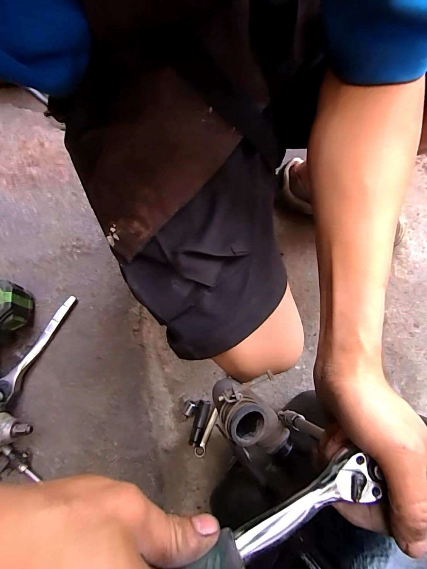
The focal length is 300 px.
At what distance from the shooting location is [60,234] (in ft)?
1.995

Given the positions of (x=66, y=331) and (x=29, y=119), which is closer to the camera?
(x=66, y=331)

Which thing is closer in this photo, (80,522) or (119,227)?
(80,522)

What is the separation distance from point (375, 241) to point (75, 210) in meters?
0.586

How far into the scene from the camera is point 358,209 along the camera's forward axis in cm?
22.3

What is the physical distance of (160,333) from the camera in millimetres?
580

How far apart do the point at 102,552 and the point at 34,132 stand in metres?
0.817

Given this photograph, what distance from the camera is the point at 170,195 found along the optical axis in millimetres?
295

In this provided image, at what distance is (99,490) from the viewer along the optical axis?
144mm

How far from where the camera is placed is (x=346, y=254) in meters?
0.223

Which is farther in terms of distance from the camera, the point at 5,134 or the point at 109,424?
the point at 5,134

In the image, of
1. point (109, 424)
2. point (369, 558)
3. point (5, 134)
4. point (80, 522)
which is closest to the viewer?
point (80, 522)

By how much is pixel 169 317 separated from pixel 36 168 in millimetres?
557

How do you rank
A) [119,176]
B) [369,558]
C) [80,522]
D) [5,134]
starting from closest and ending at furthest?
[80,522]
[369,558]
[119,176]
[5,134]

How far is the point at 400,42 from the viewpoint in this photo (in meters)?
0.191

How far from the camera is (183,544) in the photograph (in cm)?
16.0

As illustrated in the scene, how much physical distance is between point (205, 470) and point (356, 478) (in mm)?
444

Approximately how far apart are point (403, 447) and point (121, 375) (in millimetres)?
487

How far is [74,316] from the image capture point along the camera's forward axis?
0.573 metres

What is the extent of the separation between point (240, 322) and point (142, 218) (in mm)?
144

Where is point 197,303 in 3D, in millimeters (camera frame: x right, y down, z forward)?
(-16, 20, 301)

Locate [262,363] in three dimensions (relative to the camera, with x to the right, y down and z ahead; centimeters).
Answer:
(5.0, 8.0, 30.2)

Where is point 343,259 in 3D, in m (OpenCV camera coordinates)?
(0.098, -0.019, 0.224)
